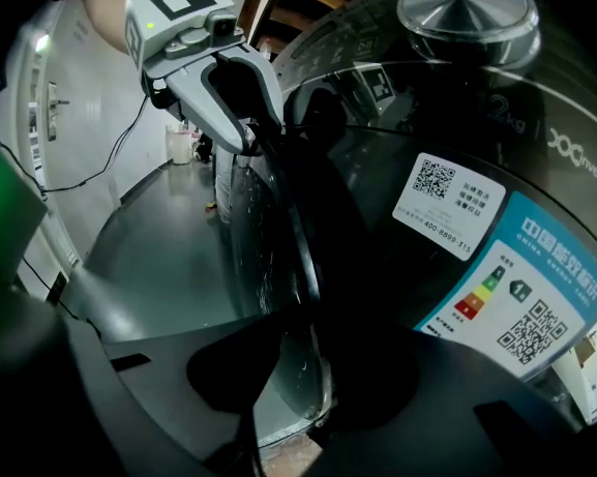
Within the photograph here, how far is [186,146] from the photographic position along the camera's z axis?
2.571m

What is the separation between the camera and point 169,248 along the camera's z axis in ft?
2.818

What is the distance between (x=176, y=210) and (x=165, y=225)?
0.855 feet

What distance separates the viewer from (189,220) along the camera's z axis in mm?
1151

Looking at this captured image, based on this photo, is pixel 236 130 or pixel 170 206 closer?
pixel 236 130

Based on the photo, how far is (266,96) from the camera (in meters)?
0.128

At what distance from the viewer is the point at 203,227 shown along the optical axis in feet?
3.665

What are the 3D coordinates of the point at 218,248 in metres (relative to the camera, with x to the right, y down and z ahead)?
(-0.518, 0.069, 0.955)

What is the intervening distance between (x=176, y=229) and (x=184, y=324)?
802 mm

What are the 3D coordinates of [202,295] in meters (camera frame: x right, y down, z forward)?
(-0.466, 0.277, 0.670)

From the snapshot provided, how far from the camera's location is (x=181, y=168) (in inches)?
97.83

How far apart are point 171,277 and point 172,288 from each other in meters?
0.076

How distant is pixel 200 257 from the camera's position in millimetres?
867

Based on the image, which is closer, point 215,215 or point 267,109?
point 267,109

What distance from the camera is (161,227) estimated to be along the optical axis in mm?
1015

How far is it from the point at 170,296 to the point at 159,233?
2.046 ft

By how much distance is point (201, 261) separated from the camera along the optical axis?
842mm

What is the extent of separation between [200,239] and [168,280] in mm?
384

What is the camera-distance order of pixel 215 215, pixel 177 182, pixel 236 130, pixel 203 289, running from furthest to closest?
pixel 177 182, pixel 215 215, pixel 203 289, pixel 236 130

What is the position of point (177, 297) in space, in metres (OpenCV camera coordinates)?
(-0.581, 0.285, 0.621)

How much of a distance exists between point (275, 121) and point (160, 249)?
3.718 ft

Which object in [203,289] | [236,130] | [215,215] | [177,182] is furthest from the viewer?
[177,182]

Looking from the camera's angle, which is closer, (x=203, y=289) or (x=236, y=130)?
(x=236, y=130)
